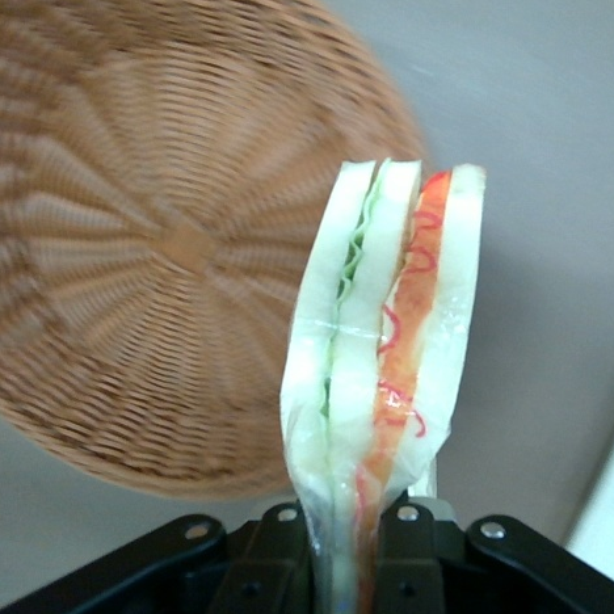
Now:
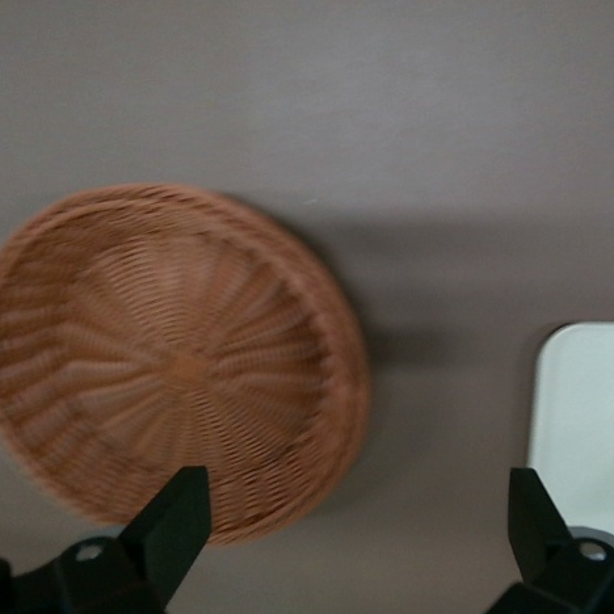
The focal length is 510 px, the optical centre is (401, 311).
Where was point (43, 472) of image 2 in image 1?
out of view
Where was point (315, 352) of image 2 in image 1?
hidden
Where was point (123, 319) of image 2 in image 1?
[124, 154]
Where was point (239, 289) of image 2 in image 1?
[291, 157]
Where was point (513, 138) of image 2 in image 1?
out of view
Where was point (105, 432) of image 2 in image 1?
[53, 301]
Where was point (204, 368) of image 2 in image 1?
[209, 253]
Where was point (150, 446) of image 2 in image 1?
[106, 338]
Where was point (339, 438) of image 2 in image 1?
hidden
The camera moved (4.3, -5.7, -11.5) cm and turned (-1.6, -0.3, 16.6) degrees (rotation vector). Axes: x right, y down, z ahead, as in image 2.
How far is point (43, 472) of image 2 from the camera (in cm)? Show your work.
Same point in image 1: out of view, so can't triangulate
Depth ~ 40.1 cm
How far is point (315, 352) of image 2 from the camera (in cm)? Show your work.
Same point in image 1: hidden, so can't triangulate
Depth ~ 41.4 cm
